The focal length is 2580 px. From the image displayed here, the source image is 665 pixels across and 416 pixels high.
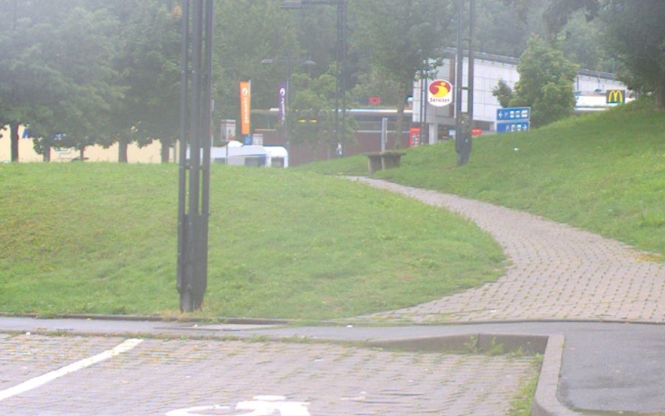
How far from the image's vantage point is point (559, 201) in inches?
1435

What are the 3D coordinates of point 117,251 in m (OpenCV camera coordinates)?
(-2.27, 0.46, 27.37)

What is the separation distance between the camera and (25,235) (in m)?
28.5

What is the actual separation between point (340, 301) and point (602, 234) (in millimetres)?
7548

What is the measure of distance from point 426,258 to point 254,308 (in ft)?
9.15

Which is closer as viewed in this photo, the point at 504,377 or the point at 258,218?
the point at 504,377

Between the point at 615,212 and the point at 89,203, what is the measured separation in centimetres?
788

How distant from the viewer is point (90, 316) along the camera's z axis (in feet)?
77.3

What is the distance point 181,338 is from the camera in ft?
68.2

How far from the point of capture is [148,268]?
26366mm

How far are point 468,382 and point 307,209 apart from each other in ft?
35.2

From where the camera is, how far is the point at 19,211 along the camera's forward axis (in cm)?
2954

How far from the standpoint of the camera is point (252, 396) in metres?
16.7

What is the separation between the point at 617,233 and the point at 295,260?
653cm

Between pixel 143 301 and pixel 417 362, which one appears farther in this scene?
pixel 143 301

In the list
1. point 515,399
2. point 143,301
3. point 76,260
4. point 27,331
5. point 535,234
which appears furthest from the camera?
point 535,234

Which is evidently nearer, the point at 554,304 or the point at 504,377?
the point at 504,377

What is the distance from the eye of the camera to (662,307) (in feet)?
71.7

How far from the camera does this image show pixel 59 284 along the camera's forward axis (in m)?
26.0

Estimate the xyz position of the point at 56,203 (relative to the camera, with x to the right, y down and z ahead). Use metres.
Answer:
(-3.13, -0.06, 29.51)

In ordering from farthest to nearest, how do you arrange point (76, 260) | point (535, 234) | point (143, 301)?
1. point (535, 234)
2. point (76, 260)
3. point (143, 301)

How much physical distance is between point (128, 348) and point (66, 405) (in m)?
4.05

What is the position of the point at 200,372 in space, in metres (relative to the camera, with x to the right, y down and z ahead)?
(-0.94, 1.16, 18.39)
